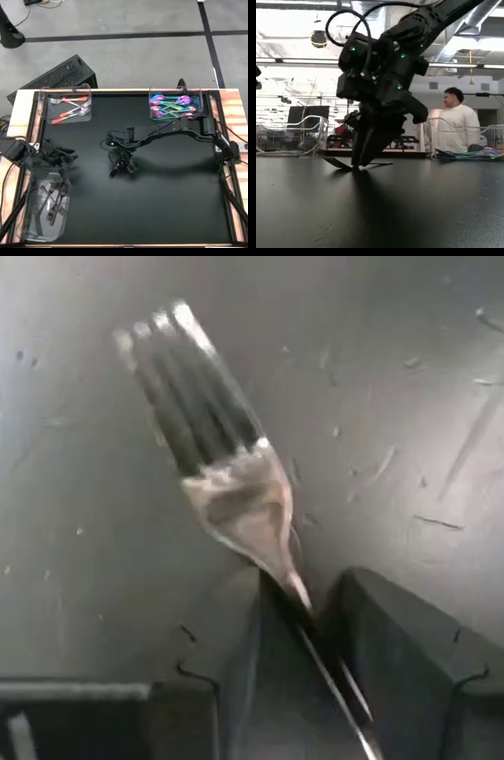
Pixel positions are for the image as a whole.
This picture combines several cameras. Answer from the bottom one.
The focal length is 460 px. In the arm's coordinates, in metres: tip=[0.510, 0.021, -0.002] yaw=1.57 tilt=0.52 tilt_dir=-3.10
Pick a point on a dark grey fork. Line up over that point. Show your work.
Dark grey fork: pixel (210, 424)
Spot straight below the gripper: (307, 585)
Offset right in the image: about -0.022 m
Offset up in the image: about 0.037 m
Image right, in the arm's axes = (cos(yaw), sin(yaw)) = (cos(1.57), sin(1.57)) = (0.001, 1.000)
Image up, in the arm's axes = (-sin(yaw), cos(yaw)) = (-1.000, 0.001)
Move = offset right * image right + offset up * image up = -0.022 * (0.001, 1.000) + 0.037 * (-1.000, 0.001) = (-0.037, -0.022) m
New position = tip + move = (0.510, 0.021) + (-0.037, -0.022) = (0.473, -0.001) m
Distance to move = sqrt((-0.037)^2 + (-0.022)^2) = 0.043 m
Lined up before the move (within 0.02 m)? 0.043 >= 0.02, so no
